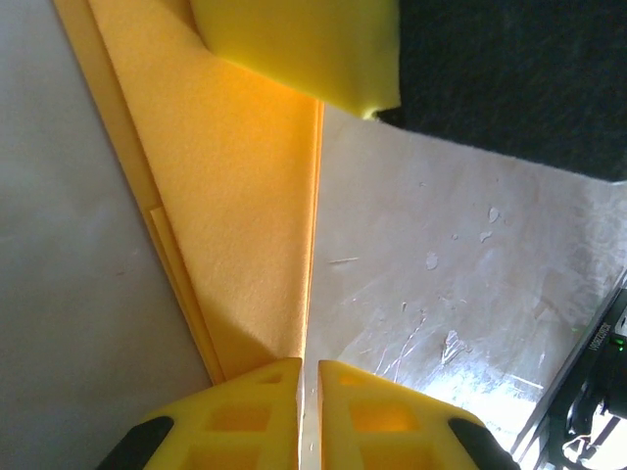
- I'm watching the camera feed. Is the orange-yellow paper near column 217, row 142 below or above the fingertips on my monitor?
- above
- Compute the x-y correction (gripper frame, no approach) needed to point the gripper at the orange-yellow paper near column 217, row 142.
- left by 1.8cm, up by 5.6cm
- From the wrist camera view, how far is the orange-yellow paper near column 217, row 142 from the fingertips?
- 5.9cm
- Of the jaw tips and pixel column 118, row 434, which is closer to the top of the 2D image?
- the jaw tips
